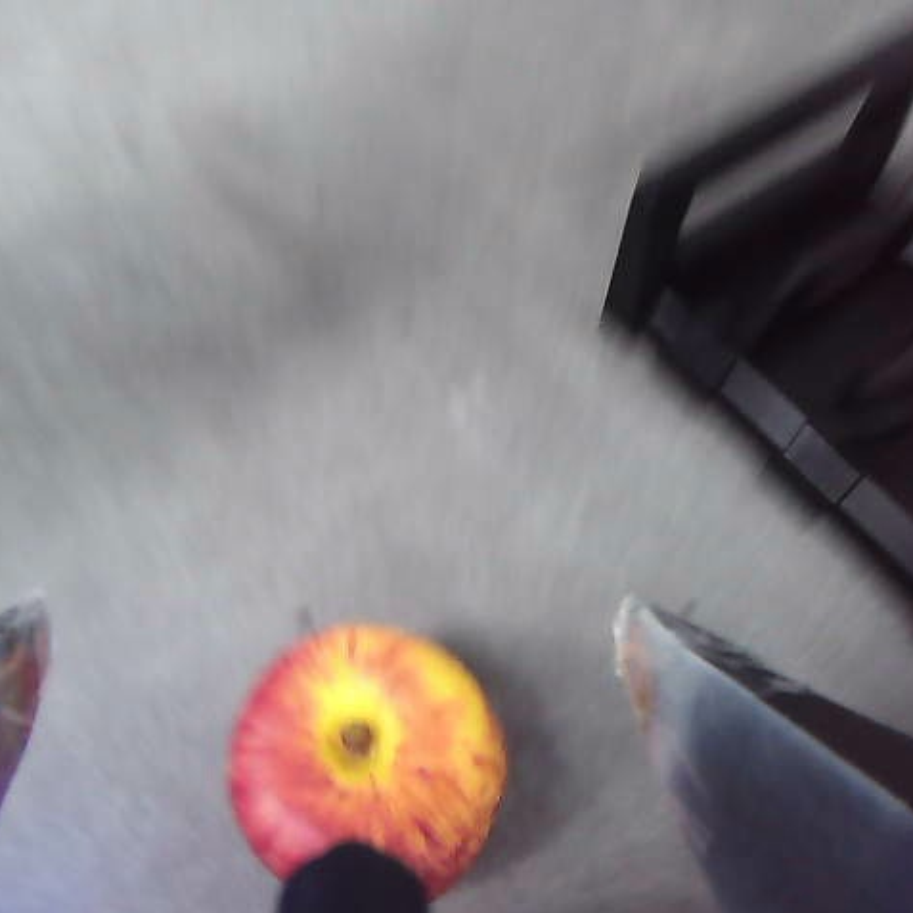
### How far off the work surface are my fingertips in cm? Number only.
14.5

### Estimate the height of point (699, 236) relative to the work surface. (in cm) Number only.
4.0

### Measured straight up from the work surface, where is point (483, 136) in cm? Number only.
0.0

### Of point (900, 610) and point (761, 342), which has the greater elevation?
point (761, 342)

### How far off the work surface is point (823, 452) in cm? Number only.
2.2

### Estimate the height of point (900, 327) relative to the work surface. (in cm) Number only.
1.7

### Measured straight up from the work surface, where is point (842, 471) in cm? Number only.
2.1

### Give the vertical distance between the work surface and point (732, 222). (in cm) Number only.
4.1

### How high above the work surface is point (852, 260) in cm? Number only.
2.3

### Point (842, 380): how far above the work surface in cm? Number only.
1.8

